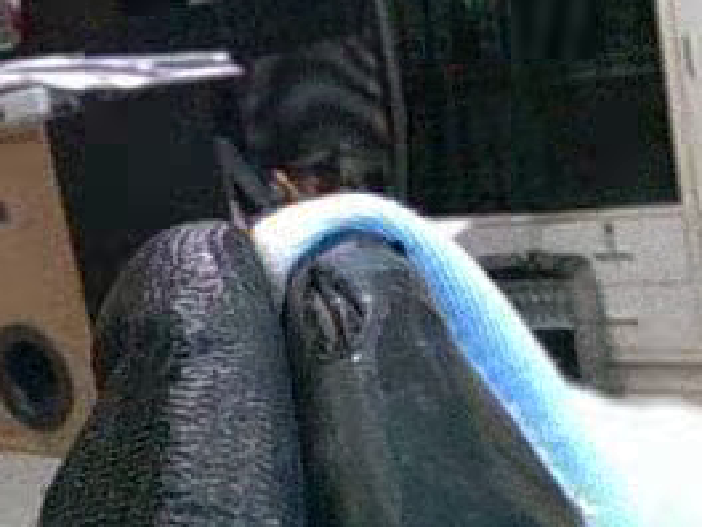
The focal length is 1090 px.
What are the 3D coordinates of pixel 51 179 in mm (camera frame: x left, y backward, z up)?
(261, -931, 72)

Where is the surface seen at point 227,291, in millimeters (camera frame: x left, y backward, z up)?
(9, -80, -2)

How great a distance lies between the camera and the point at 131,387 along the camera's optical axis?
71 mm

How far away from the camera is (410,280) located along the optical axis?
89 mm

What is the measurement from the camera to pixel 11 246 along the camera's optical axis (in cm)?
97.8

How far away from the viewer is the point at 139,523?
0.061m

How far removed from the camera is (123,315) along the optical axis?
83 mm

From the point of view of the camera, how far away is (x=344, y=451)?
68 mm

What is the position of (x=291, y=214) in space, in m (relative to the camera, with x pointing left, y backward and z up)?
(0.005, -0.099, 0.004)

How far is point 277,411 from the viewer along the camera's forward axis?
7.1 centimetres

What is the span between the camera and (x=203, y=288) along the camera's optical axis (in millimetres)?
80

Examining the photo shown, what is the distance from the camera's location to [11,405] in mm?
1036
